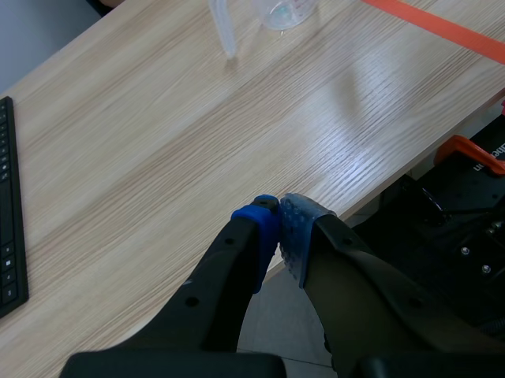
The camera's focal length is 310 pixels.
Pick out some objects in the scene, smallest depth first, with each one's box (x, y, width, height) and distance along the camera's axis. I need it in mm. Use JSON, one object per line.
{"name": "orange tape strip", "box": [362, 0, 143, 65], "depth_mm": 282}
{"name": "black keyboard", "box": [0, 98, 28, 219], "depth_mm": 331}

